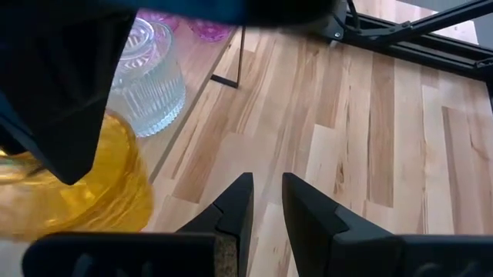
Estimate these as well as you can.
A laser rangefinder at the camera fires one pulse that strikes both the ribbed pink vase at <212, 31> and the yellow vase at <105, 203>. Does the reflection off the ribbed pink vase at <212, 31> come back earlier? no
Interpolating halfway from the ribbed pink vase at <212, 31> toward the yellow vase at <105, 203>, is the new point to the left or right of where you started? left
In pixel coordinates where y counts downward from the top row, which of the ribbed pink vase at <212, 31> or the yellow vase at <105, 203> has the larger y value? the yellow vase
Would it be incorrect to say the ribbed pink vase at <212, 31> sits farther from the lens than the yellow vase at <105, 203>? no
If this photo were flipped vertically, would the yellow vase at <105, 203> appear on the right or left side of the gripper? left
